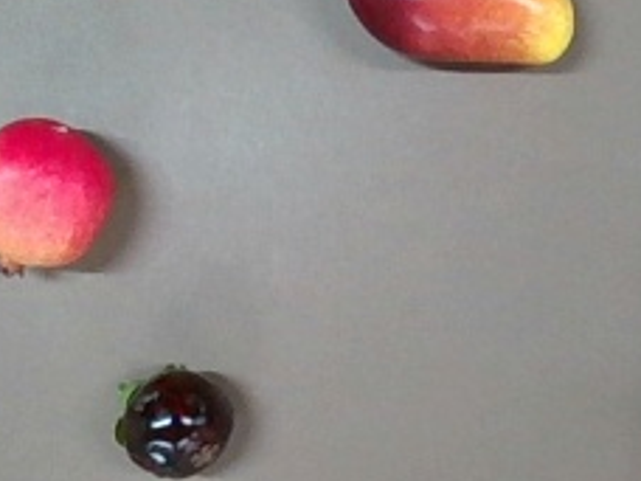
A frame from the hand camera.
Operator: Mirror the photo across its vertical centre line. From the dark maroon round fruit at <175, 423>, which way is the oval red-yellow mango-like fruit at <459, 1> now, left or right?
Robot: Left.
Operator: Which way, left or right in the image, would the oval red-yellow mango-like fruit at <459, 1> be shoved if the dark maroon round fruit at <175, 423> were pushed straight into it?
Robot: Right.
